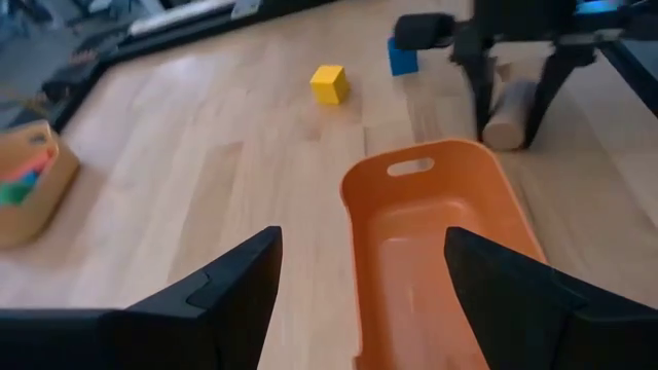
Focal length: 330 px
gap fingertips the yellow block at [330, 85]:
0.291 m.
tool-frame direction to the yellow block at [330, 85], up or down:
Up.
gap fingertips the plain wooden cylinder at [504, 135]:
0.219 m.
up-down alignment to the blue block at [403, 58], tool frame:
Up by 0.066 m.
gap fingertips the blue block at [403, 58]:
0.314 m.
